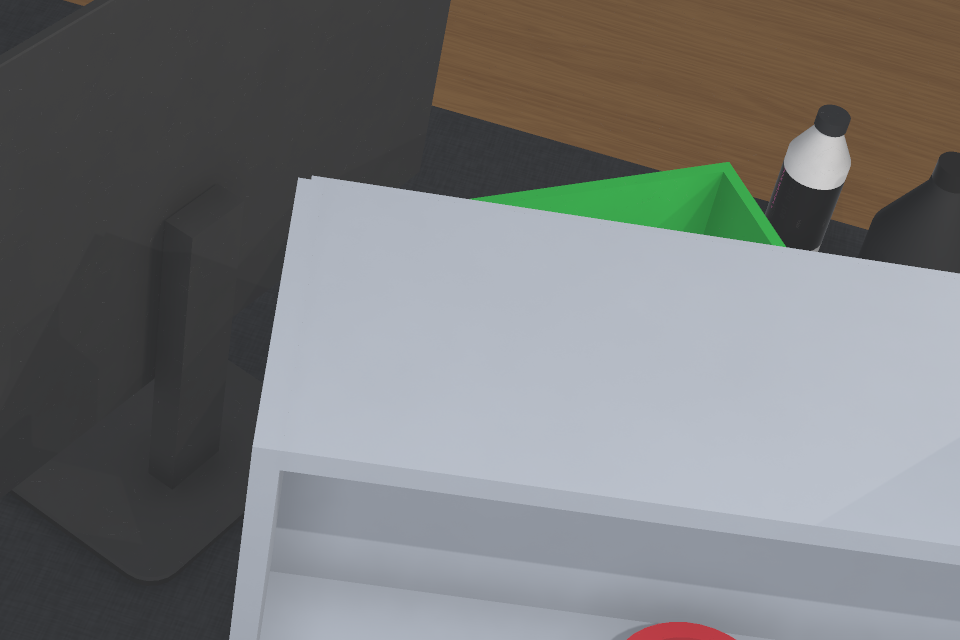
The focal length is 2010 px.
- As seen in the photo, which lies farther from the camera: the bottle located at (811, 181) or pixel (55, 444)?
- The bottle located at (811, 181).
- Estimate depth: pixel (946, 102). Roughly is fine.
- 3.4 m.
- Hey, which is nearer the camera, pixel (238, 477) or pixel (234, 55)?
- Pixel (234, 55).
- How far back from the lens is pixel (119, 72)? Roughly is fine.
- 1.2 m.
- Work out how far pixel (80, 418) is from the camera's viewpoint. Roughly is fine.
- 1.4 m.
- 0.86 m: is pixel (34, 487) farther than that from the camera?
- Yep.
